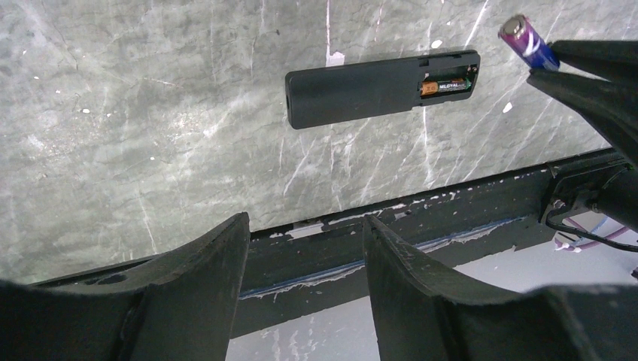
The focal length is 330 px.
If the hand keeps moving straight where it points, how far until the fingertips are level with the purple-blue battery?
1: 51 mm
2: 110 mm
3: 24 mm
-> 1
Measure the sideways offset of the purple-blue battery from the jaws.
1: right: 88 mm
2: left: 88 mm
-> 1
